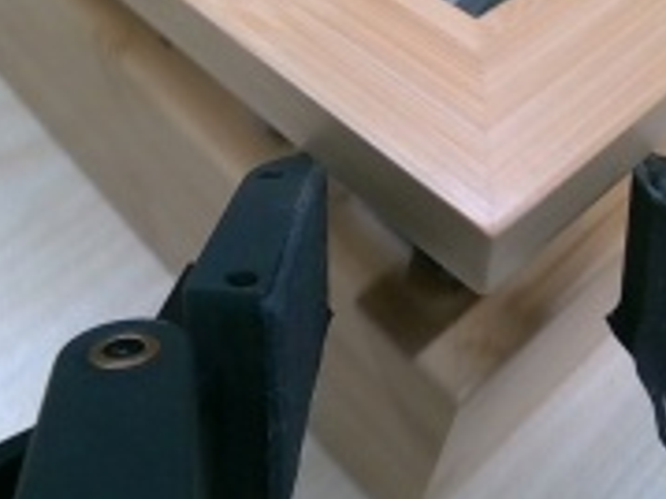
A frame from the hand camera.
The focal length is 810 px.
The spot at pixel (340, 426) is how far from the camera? It's 15.8 centimetres away.
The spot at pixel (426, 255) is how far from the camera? It's 10.1 centimetres away.
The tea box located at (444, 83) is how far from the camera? It's 9.0 centimetres away.
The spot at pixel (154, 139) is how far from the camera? It's 14.5 centimetres away.
